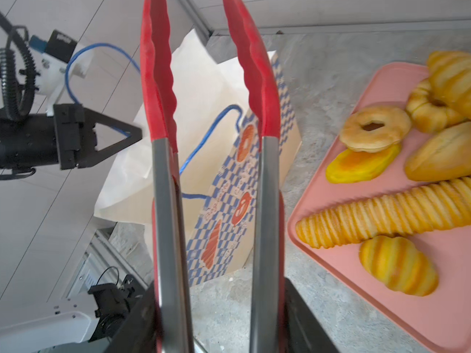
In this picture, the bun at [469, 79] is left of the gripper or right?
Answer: right
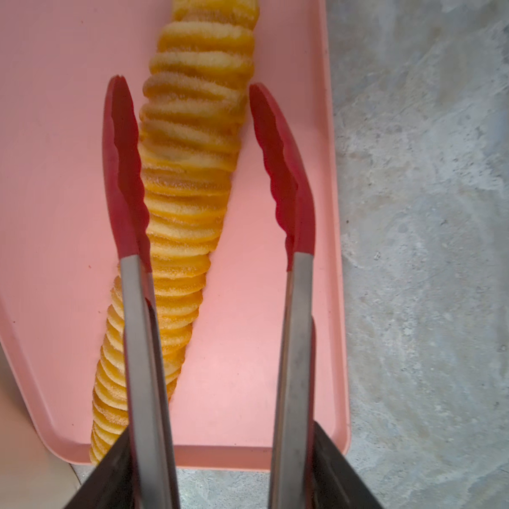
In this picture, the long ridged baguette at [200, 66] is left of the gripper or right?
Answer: left
